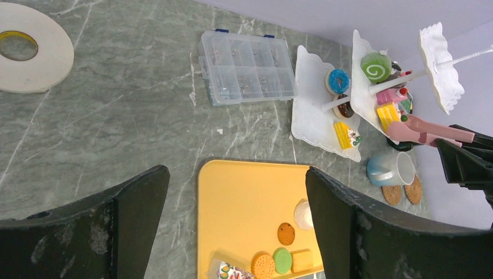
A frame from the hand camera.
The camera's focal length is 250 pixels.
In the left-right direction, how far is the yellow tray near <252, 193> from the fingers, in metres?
0.017 metres to the right.
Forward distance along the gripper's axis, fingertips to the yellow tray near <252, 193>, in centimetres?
14.5 centimetres.
